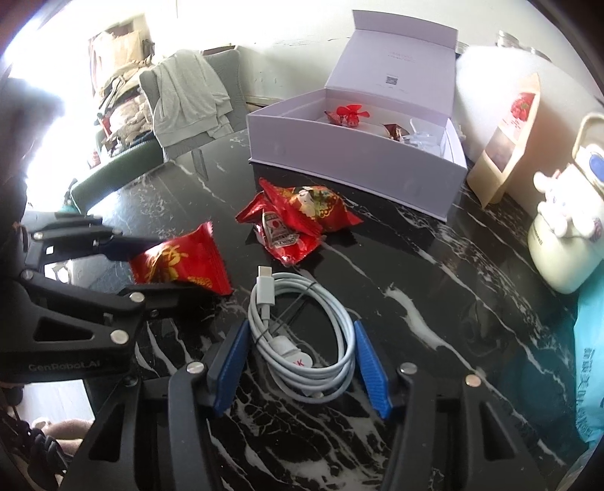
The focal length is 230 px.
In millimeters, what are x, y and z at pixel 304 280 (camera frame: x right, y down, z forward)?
(3, 12, 142)

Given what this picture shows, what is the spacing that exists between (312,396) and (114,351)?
3.65 inches

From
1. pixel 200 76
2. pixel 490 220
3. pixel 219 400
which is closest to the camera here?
pixel 219 400

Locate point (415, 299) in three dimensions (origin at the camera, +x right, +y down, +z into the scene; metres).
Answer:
(0.077, 0.025, 0.140)

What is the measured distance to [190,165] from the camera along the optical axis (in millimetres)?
261

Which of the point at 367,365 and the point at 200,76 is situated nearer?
the point at 367,365

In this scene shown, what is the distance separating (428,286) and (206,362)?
0.475 ft

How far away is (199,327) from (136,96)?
2410 millimetres

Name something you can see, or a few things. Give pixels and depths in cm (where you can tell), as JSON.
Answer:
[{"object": "coiled white cable", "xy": [291, 351]}, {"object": "kraft pouch", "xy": [506, 162]}, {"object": "box", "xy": [351, 166], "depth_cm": 20.1}]

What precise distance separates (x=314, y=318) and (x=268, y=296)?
31 mm

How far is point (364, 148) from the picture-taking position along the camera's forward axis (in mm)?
181

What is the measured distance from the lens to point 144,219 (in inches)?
7.76

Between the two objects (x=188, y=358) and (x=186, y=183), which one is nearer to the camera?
(x=188, y=358)

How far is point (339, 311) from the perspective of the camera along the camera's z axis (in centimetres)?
12.7

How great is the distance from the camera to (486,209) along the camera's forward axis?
206mm

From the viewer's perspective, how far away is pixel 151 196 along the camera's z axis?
0.223 meters

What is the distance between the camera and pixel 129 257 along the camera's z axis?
0.127m

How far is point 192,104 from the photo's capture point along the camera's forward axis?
67.7 cm
